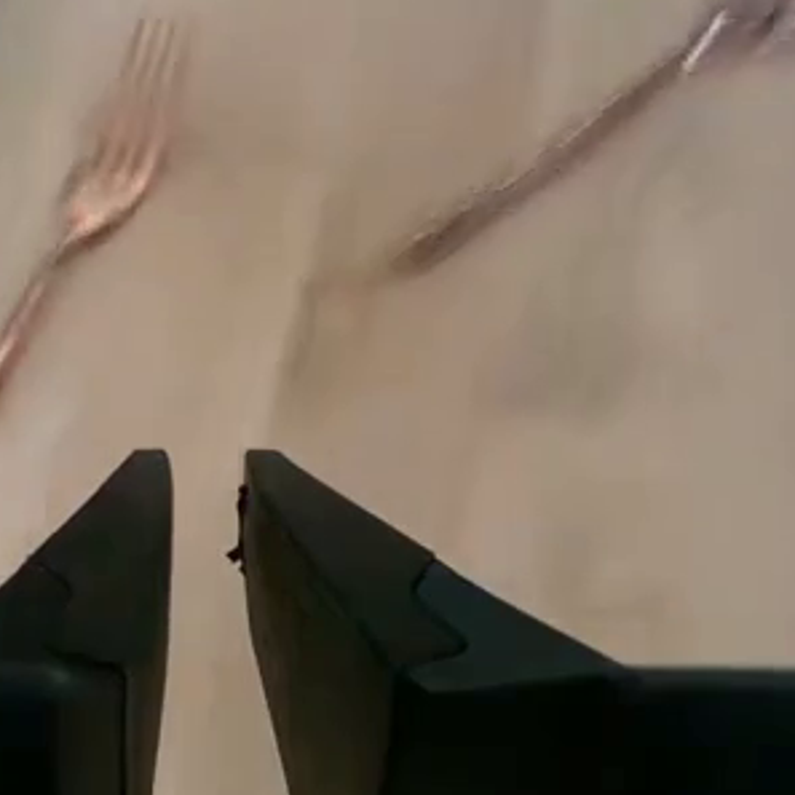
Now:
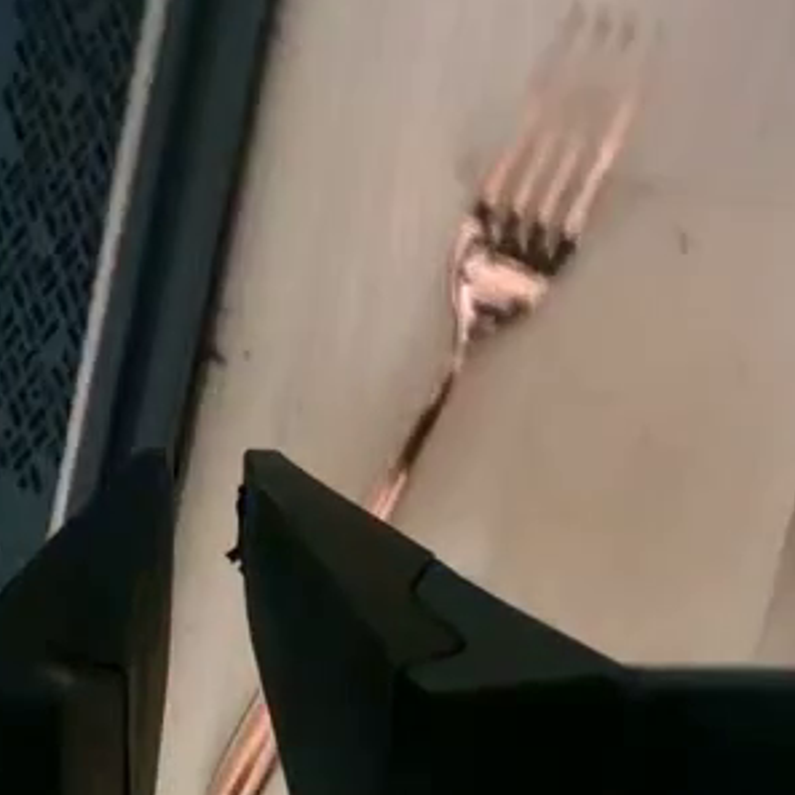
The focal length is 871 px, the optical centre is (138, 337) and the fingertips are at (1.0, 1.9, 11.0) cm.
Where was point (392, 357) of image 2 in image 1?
out of view
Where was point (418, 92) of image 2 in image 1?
[48, 80]
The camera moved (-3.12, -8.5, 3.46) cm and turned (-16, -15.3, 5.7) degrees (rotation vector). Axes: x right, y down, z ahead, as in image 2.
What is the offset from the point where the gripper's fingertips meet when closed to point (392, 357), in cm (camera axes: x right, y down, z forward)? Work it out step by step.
In image 1: out of view, so can't triangulate
Depth by eye ~ 17.8 cm
Right of the camera = (x - centre x) * depth / focal length = (392 - 138) * 17.8 / 871 = 5.2 cm
Down from the camera = (y - centre y) * depth / focal length = (357 - 337) * 17.8 / 871 = 0.4 cm
Offset = (right, down, depth) - fingertips = (5.2, 0.4, 17.8) - (1.0, 1.9, 11.0) = (4.2, -1.5, 6.8) cm
Would the fingertips close on that exact spot? no
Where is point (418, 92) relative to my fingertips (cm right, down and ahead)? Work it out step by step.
In image 1: (48, 80)
Lens distortion: small
With the camera's turn undone = (48, 80) rotated by (16, 15.3, -5.7) degrees = (245, -219)
Shift in y = -219 - 92 = -311 px
Pixels from centre = -219 - 337 = -556 px
Depth = (focal length * move down - pixels from centre * move ahead) / shift = (871 * (-8.5) - (-556) * 3.46) / (-311) = (-7403.5 - (-1923.76)) / (-311) = -5479.74 / (-311) = 17.6 cm
Right of the camera = (x - centre x) * depth / focal length = (418 - 138) * 17.6 / 871 = 5.7 cm
Down from the camera = (y - centre y) * depth / focal length = (92 - 337) * 17.6 / 871 = -5.0 cm
Offset = (right, down, depth) - fingertips = (5.7, -5.0, 17.6) - (1.0, 1.9, 11.0) = (4.7, -6.9, 6.6) cm
Would the fingertips close on that exact spot? no
